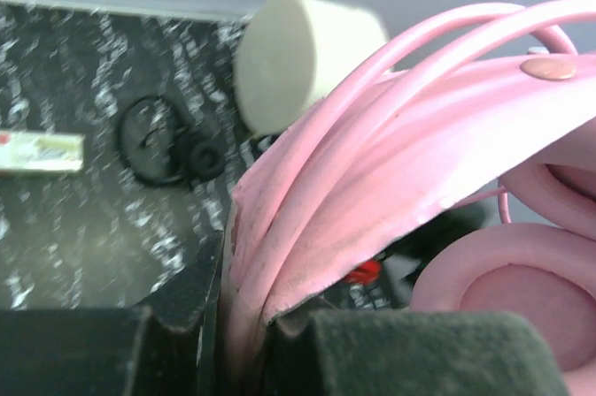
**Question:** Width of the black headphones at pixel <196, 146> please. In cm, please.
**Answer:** Maybe 19 cm.

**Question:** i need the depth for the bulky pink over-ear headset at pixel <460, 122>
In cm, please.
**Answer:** I'd estimate 8 cm.

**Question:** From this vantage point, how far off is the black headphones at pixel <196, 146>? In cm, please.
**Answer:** Looks like 62 cm.

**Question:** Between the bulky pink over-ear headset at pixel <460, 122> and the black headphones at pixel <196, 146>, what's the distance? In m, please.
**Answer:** 0.56 m

